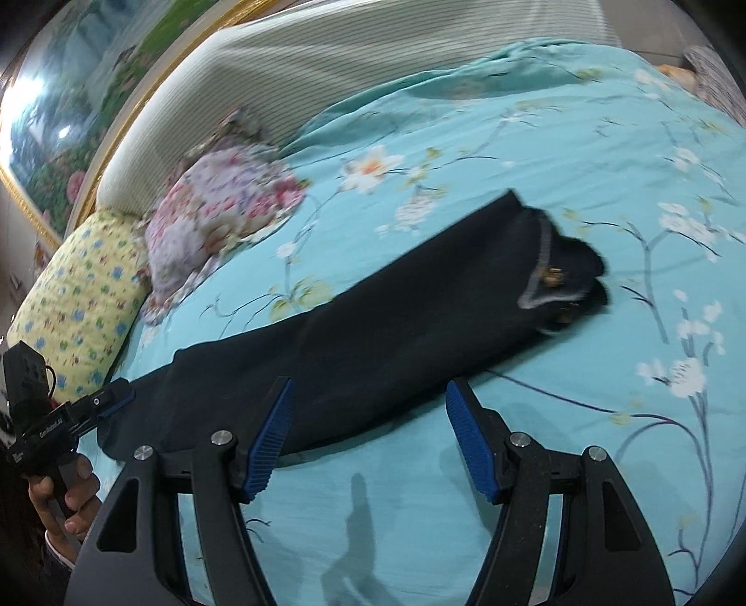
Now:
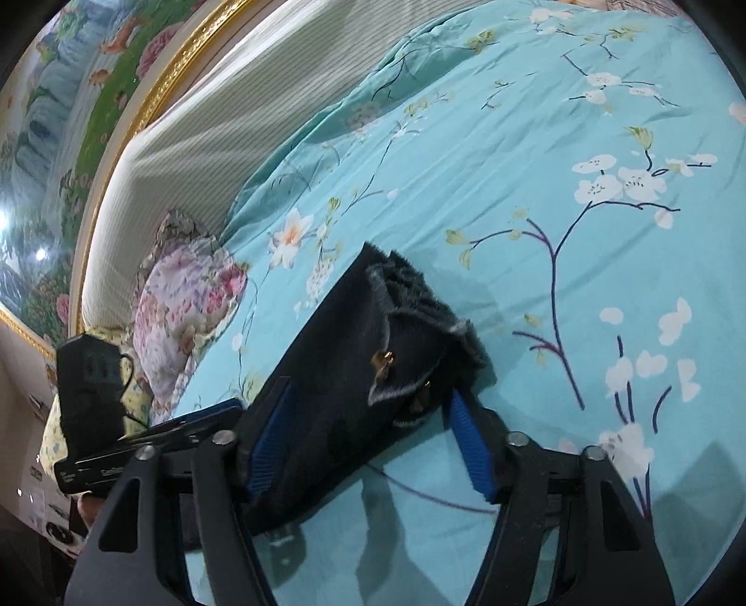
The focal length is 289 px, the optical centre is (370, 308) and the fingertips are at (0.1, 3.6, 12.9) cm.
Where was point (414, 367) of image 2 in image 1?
[577, 282]
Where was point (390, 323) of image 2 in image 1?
[551, 250]
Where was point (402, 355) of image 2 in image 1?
[568, 272]
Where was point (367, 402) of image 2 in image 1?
[519, 307]
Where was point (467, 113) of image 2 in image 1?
[580, 130]
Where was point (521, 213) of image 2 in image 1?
[624, 217]
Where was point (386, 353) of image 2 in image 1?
[550, 268]
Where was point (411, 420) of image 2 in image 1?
[556, 329]
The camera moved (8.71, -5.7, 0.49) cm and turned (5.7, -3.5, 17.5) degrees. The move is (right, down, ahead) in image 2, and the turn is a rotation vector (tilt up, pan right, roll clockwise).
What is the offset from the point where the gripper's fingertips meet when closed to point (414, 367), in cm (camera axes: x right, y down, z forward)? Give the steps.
Match in image 1: (577, 282)
Lens distortion: too large to triangulate
Depth by eye ≈ 11.1 cm
Right of the camera = (x - centre x) · depth / focal length = (414 - 370) · 11.1 / 289 = 1.7 cm
Down from the camera = (y - centre y) · depth / focal length = (367 - 308) · 11.1 / 289 = 2.3 cm
From the fingertips = (right, down, depth) - fingertips = (1.7, 2.3, 11.1) - (0.1, 3.6, 12.9) = (1.6, -1.3, -1.8) cm
Between the fingers? maybe
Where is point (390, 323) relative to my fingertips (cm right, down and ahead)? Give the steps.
Match in image 1: (551, 250)
Lens distortion: too large to triangulate
Depth by eye ≈ 11.8 cm
Right of the camera = (x - centre x) · depth / focal length = (390 - 370) · 11.8 / 289 = 0.8 cm
Down from the camera = (y - centre y) · depth / focal length = (323 - 308) · 11.8 / 289 = 0.6 cm
From the fingertips = (right, down, depth) - fingertips = (0.8, 0.6, 11.8) - (0.1, 3.6, 12.9) = (0.7, -3.0, -1.1) cm
Between the fingers? no
